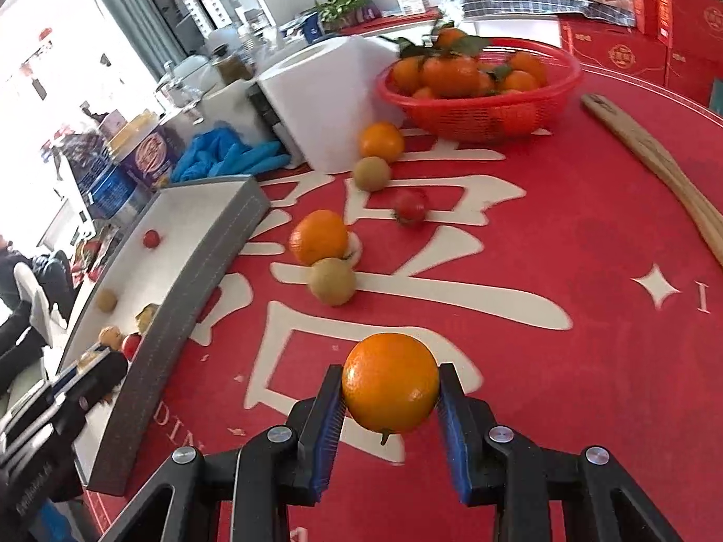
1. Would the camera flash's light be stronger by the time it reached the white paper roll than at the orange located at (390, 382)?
no
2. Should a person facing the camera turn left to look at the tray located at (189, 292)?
no
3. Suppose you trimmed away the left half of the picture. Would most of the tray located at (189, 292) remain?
no
